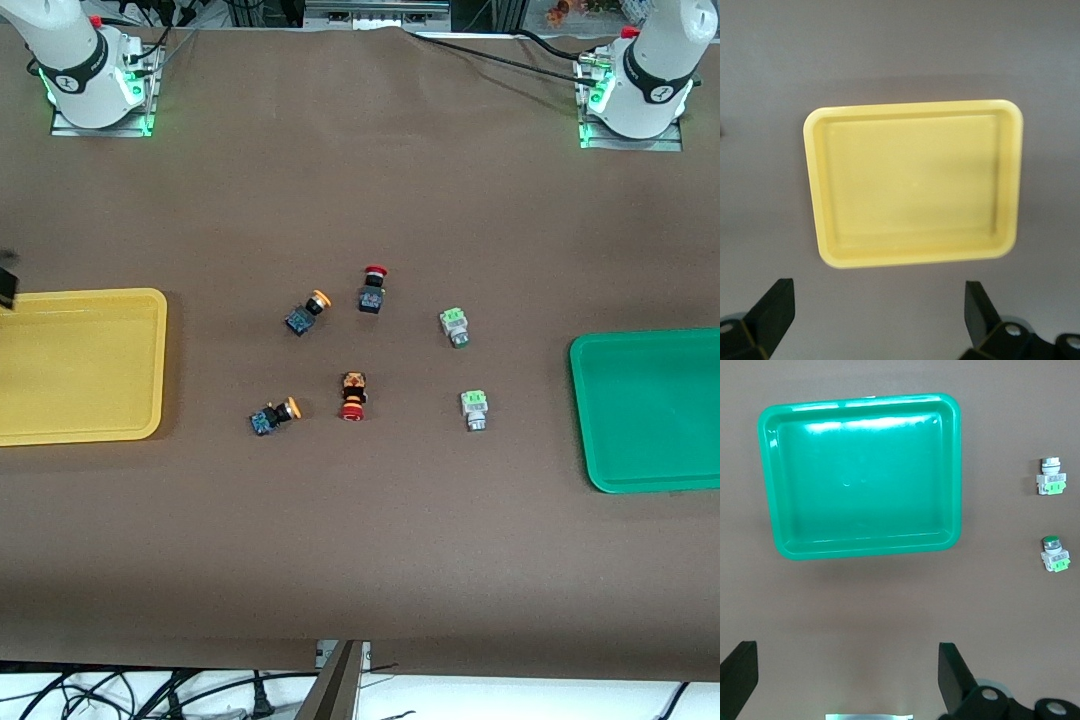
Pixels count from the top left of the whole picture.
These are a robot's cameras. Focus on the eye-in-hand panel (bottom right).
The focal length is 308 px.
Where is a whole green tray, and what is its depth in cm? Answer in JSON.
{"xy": [783, 541], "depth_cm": 55.0}
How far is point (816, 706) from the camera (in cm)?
67.4
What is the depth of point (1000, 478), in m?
0.549
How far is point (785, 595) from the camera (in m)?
0.605
